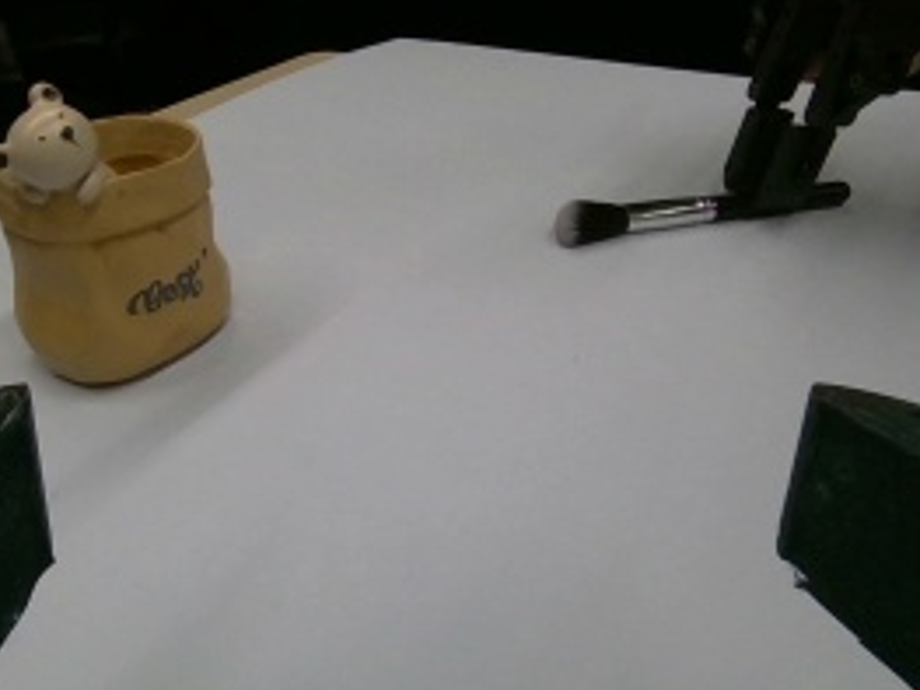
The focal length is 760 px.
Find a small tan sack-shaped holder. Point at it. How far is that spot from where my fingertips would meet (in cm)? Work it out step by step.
Where the fingertips would meet: at (428, 423), depth: about 11.2 cm
Small tan sack-shaped holder: at (99, 183), depth: about 24.7 cm
Forward = object depth - fingertip depth = 24.7 - 11.2 = 13.5 cm
Right of the fingertips: about -9.5 cm
Down from the fingertips: about -7.6 cm
Total distance = sqrt(forward^2 + right^2 + down^2) = sqrt(13.5^2 + (-9.5)^2 + (-7.6)^2) = 18.2 cm
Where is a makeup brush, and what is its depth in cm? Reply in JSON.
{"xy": [592, 222], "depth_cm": 35.5}
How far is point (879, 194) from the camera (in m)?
0.392
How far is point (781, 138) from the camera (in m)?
0.357
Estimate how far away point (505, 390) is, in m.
0.278
